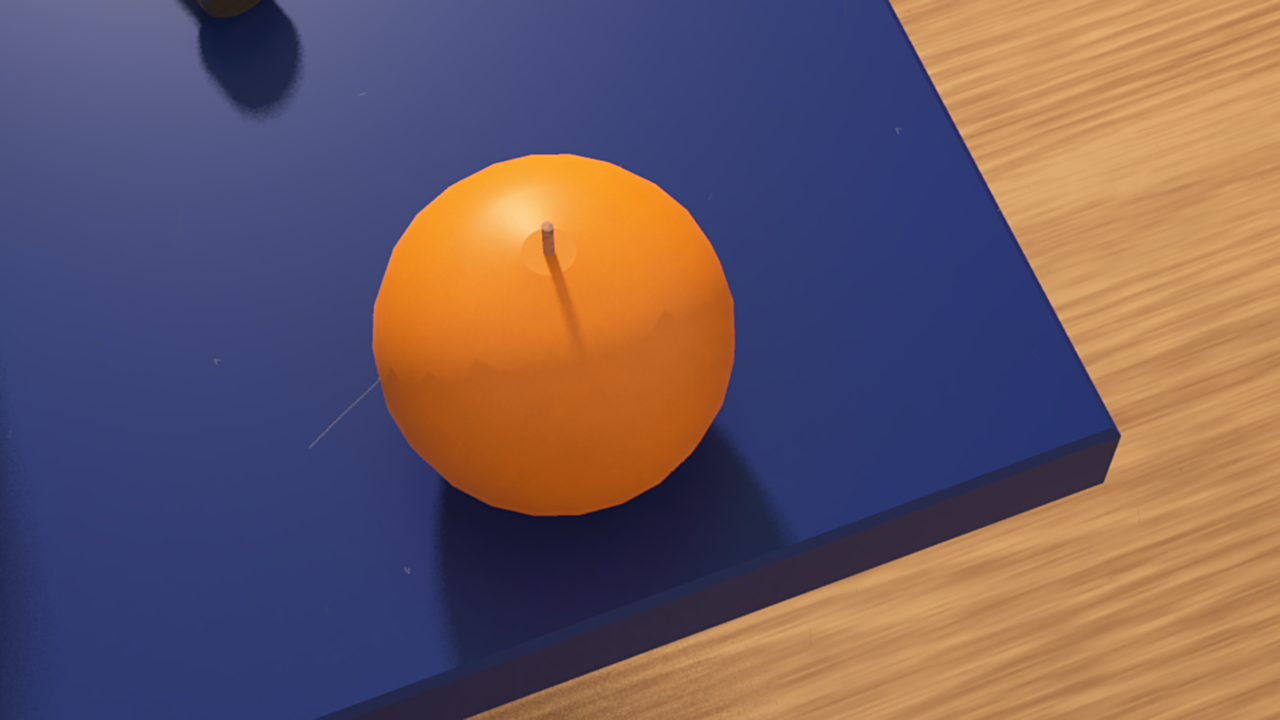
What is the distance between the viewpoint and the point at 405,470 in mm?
588

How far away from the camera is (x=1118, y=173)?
1.589 m

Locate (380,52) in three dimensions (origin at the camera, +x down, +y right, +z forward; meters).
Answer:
(-0.077, -0.065, 0.642)

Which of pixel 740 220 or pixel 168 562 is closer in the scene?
pixel 168 562

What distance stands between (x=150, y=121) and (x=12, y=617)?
0.132 m

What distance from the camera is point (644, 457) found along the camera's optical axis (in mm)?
541

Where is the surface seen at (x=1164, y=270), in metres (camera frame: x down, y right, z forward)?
(-0.054, 0.318, 1.557)

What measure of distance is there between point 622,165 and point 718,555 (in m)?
0.105

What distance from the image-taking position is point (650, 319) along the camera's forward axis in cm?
53.1

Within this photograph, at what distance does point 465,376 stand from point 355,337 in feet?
0.268

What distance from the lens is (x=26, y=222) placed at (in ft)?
2.031

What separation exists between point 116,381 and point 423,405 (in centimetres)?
9.8

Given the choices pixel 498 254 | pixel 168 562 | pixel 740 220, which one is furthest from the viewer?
pixel 740 220

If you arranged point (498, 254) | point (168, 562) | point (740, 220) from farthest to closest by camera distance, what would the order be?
point (740, 220)
point (168, 562)
point (498, 254)

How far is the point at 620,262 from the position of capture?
532 mm

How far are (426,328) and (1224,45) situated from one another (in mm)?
1191

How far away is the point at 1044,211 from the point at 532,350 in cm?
108.9

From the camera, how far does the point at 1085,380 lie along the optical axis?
1.965 ft

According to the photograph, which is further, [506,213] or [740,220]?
[740,220]

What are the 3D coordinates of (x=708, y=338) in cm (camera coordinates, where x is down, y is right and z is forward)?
(-0.5, 1.4, 54.2)

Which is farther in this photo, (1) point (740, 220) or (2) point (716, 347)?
(1) point (740, 220)

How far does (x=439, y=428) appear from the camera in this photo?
0.538 m

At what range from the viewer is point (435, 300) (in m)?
0.533
